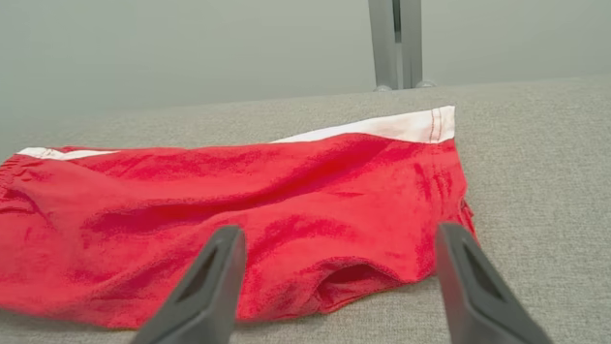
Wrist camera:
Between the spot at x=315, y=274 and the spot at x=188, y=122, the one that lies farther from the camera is the spot at x=188, y=122.
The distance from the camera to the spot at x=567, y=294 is 23 centimetres.
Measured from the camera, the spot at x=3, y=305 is 26 centimetres away.
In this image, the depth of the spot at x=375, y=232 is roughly 27 centimetres.
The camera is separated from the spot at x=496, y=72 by 76 centimetres.
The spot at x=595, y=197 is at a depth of 28 centimetres.
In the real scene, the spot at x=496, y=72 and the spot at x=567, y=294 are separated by 60 centimetres, point to point.
